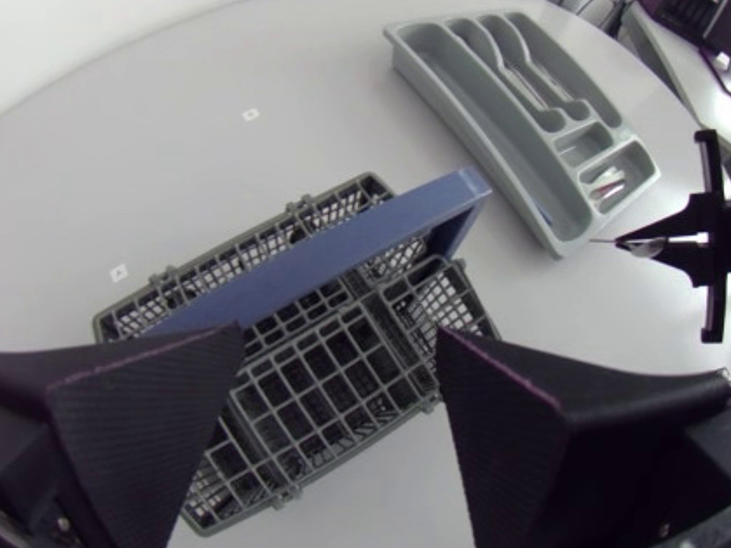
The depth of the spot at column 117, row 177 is 37 centimetres.
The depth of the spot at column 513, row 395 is 6 centimetres.
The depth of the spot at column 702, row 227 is 21 centimetres.
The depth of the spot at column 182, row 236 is 36 centimetres.
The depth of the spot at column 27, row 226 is 33 centimetres.
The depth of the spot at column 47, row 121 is 39 centimetres.
